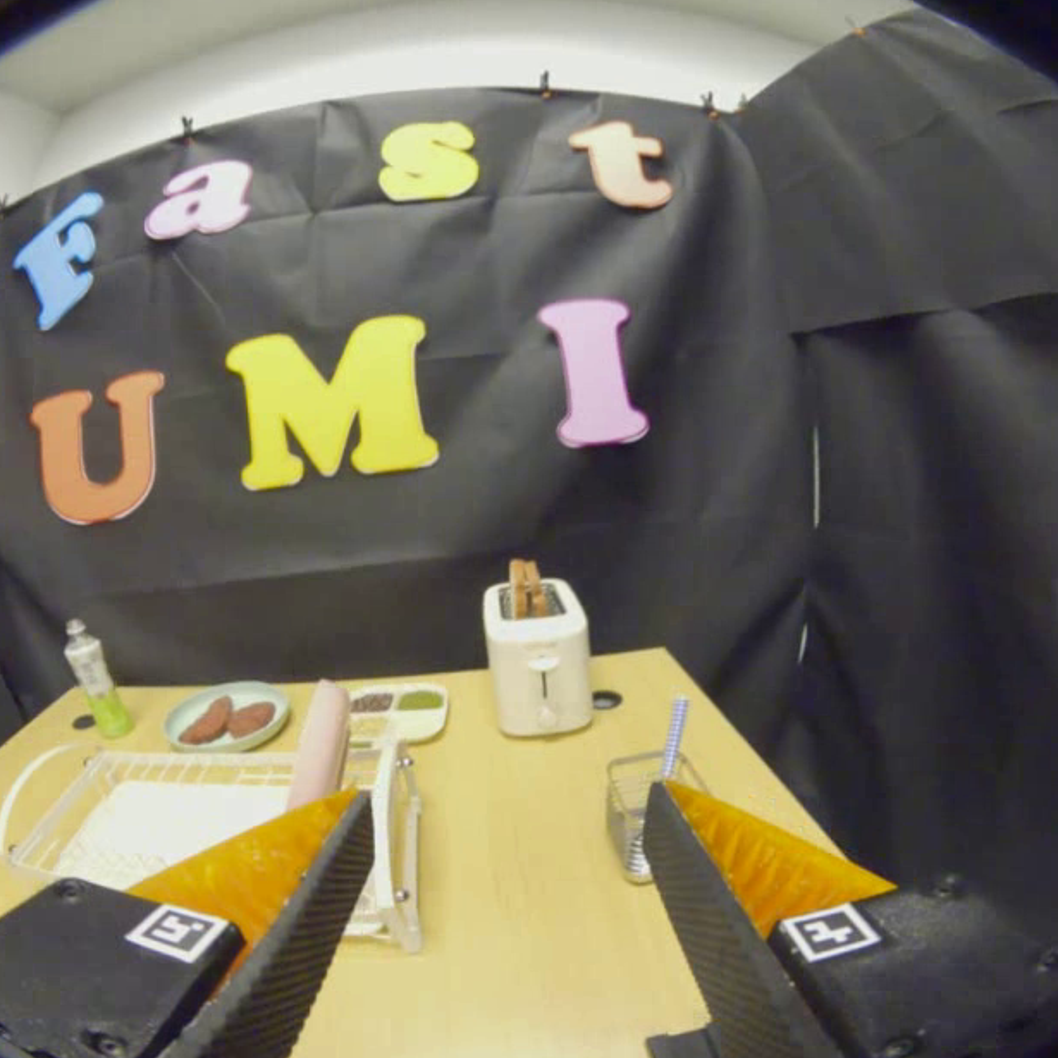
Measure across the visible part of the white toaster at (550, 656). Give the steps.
Real size: about 11.8 cm
Edge pixels: (490, 663), (587, 652)
Apparent size = sqrt((587 - 490)^2 + (663 - 652)^2) = 98 px
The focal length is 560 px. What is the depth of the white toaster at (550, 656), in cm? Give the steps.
Depth = focal length * real size / apparent size = 560 * 11.8 / 98 = 67.4 cm
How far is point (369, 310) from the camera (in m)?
0.825
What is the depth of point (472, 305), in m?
0.852
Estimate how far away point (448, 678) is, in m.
0.872
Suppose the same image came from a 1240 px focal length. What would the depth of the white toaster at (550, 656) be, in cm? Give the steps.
Depth = focal length * real size / apparent size = 1240 * 11.8 / 98 = 149.3 cm
